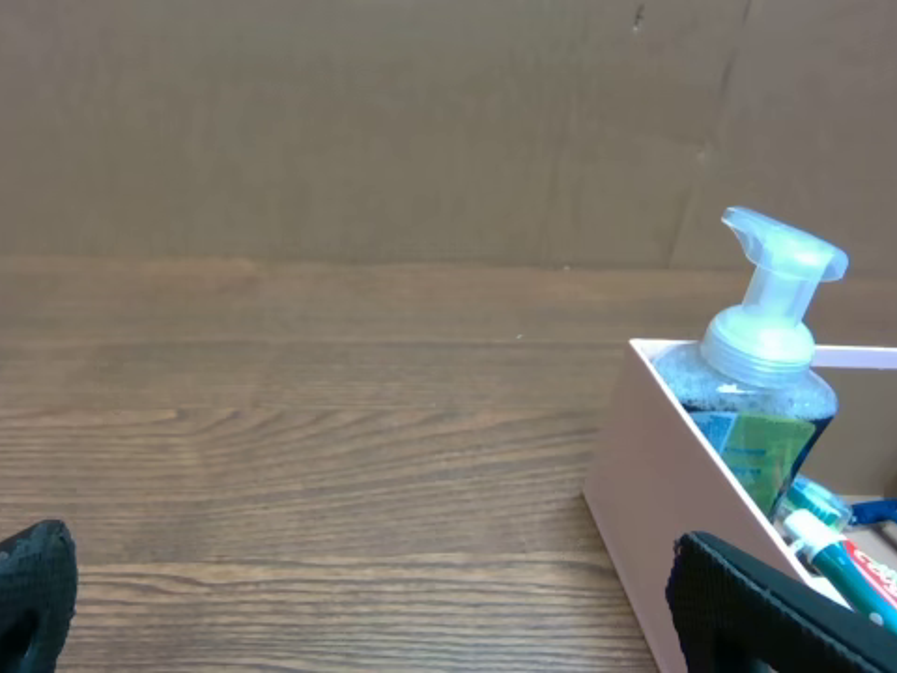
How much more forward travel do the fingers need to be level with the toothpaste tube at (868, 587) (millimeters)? Roughly 131 mm
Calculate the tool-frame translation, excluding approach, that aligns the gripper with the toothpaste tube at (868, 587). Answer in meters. Right 0.229 m / down 0.155 m
